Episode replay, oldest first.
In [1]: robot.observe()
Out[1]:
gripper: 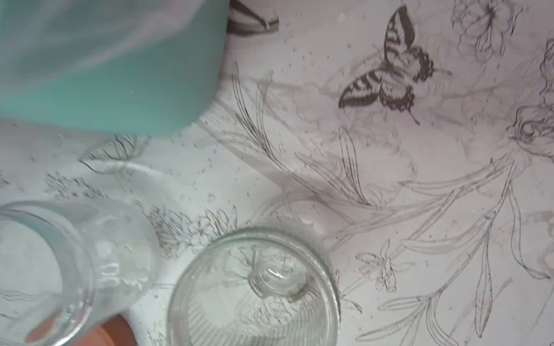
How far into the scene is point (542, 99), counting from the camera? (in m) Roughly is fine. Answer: 0.26
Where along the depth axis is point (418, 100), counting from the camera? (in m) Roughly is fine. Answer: 0.28
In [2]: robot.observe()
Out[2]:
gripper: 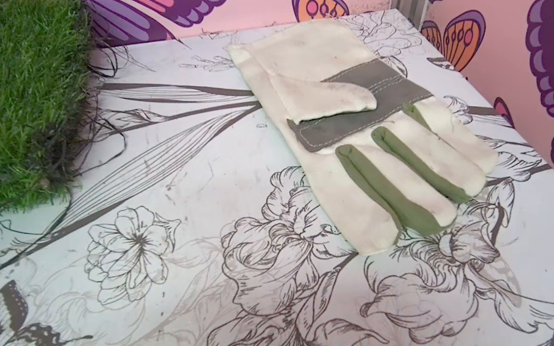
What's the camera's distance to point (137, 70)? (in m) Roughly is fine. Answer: 0.35
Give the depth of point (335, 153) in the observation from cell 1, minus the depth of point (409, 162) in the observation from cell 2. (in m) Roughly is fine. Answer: 0.05
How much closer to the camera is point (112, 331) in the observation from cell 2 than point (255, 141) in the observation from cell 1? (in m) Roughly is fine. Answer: 0.10
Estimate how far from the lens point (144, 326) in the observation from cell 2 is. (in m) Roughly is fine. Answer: 0.19
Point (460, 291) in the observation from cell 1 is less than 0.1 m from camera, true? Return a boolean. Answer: false
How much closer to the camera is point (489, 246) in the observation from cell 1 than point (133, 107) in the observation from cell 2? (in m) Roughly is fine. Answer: 0.05
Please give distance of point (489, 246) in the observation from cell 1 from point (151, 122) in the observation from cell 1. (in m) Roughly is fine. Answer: 0.27
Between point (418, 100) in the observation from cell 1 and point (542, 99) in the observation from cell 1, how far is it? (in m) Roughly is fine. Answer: 0.10
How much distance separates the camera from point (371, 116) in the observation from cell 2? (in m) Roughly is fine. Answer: 0.27
